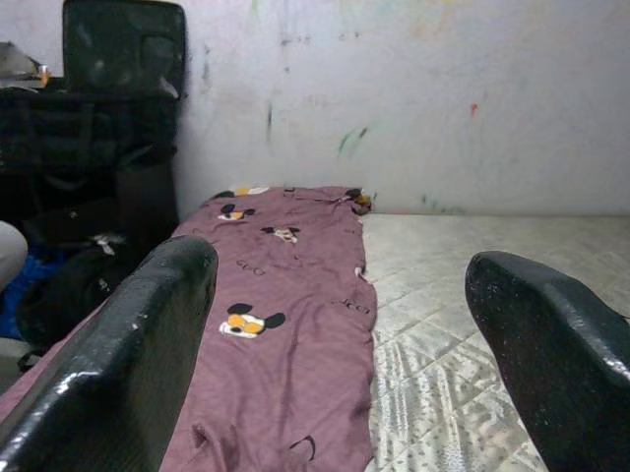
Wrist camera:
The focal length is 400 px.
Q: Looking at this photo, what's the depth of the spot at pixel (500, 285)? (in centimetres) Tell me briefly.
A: About 8.5 centimetres.
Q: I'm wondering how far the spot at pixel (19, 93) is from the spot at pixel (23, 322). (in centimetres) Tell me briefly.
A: It's about 65.4 centimetres.
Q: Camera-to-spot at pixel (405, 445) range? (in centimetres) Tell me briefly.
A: Depth: 55.3 centimetres.
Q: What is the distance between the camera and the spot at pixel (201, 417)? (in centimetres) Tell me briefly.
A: Somewhere near 57.6 centimetres.
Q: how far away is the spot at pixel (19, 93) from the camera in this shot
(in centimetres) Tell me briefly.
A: Roughly 109.2 centimetres.
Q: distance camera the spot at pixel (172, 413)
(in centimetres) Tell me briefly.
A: Estimated at 7.7 centimetres.
